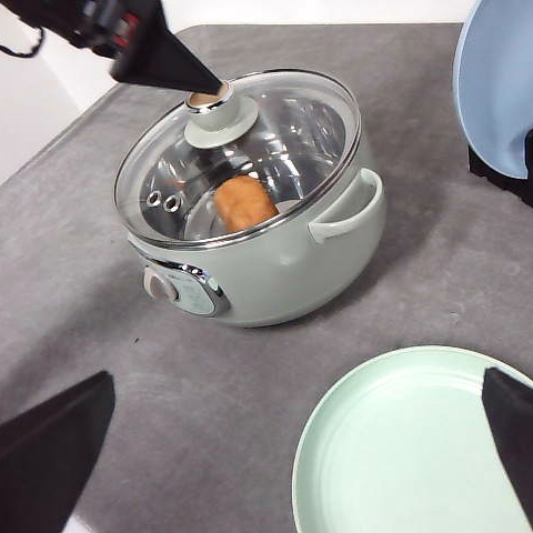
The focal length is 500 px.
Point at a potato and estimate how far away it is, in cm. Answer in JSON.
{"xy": [245, 202], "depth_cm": 47.1}
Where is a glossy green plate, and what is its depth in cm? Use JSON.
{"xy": [411, 445], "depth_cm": 37.9}
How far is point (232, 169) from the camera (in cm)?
54.6
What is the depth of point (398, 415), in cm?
39.5
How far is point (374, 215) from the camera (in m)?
0.416
